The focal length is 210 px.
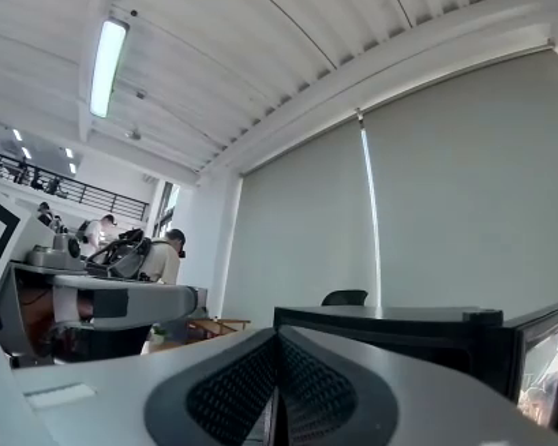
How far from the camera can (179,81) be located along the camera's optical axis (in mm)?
1651

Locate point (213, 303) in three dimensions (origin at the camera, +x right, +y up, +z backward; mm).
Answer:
(-740, -906, -2178)

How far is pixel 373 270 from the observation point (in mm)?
1257

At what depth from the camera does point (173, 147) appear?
2.661 metres

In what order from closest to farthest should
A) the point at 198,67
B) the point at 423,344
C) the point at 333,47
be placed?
the point at 423,344
the point at 333,47
the point at 198,67

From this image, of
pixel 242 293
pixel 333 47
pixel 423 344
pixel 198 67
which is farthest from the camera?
pixel 242 293

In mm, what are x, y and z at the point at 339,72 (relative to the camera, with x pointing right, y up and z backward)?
(505, 1275, -1492)

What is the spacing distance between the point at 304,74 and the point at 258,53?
1.455 ft

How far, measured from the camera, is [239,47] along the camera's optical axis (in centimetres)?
136.7

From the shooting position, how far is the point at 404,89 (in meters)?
1.277

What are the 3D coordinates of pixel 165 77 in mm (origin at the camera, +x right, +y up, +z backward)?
(-1079, 1394, -1590)

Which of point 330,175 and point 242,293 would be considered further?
point 242,293

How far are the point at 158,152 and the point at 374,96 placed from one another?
2.879 m

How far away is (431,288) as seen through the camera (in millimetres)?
951

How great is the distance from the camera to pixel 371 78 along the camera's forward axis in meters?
1.354

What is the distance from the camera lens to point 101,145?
2278mm

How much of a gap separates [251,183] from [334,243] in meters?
1.436

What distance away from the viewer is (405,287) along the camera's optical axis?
3.474 ft

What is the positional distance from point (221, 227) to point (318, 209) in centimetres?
125.3

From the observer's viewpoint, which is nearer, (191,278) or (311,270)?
(311,270)

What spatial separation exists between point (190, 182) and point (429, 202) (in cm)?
325.7

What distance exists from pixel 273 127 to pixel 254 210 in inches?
36.69
